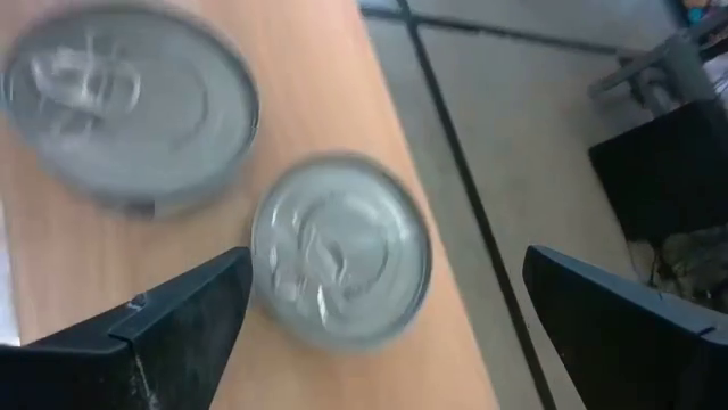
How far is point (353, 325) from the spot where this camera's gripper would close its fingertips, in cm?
5.1

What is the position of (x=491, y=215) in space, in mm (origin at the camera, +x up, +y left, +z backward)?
(-47, -592, -1686)

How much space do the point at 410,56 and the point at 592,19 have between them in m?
1.993

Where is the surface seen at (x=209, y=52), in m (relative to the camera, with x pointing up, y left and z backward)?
(0.067, 0.066, -0.161)

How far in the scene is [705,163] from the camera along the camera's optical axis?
178.7cm

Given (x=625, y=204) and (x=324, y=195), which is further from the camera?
(x=625, y=204)

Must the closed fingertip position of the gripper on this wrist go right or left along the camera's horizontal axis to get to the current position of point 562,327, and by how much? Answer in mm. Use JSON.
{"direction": "right", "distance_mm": 39}

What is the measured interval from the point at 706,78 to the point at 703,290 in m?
1.379

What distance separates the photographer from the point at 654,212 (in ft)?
6.634

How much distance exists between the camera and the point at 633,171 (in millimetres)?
2072

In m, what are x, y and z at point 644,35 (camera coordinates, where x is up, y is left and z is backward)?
(1.450, -2.417, -3.134)

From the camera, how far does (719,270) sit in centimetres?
236.6

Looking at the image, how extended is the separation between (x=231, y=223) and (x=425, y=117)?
1605 millimetres

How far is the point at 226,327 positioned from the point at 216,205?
95 millimetres

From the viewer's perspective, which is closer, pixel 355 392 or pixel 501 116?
pixel 355 392

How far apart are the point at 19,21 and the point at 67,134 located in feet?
0.246

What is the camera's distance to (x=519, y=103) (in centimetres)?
205.5

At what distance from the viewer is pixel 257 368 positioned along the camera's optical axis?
6.28 inches

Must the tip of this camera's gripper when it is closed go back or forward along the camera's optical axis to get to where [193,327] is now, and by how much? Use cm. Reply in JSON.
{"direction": "back", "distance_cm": 3.5}

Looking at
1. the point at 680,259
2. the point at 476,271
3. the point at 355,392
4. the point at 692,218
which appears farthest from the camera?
the point at 680,259

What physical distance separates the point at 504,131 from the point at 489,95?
21.3 cm

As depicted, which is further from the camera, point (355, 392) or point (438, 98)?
point (438, 98)

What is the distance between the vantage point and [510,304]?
1.566m

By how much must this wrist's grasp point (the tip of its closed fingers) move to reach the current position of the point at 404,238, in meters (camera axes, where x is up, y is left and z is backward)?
(0.003, -0.009, -0.062)

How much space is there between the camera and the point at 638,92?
2460 millimetres

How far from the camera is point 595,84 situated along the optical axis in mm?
2510

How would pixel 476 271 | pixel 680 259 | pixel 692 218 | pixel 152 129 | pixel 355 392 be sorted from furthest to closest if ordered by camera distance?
pixel 680 259, pixel 692 218, pixel 476 271, pixel 355 392, pixel 152 129
